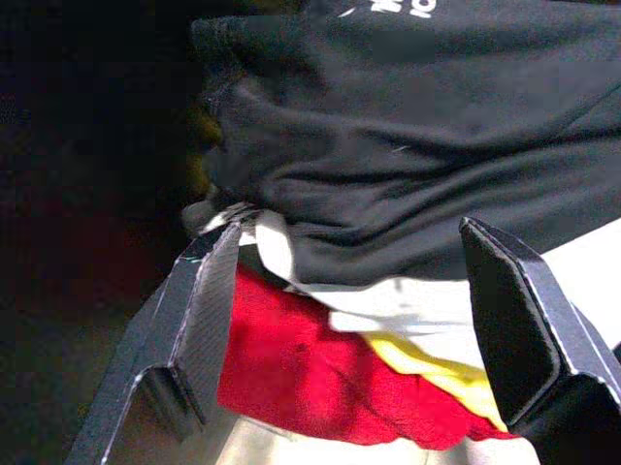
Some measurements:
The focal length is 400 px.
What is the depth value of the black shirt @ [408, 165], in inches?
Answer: 6.2
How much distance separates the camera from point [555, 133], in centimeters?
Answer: 15.4
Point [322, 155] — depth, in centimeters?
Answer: 16.0
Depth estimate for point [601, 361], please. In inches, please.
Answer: 2.5
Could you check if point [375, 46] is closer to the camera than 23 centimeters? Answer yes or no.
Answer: Yes
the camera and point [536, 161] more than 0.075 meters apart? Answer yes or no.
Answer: Yes
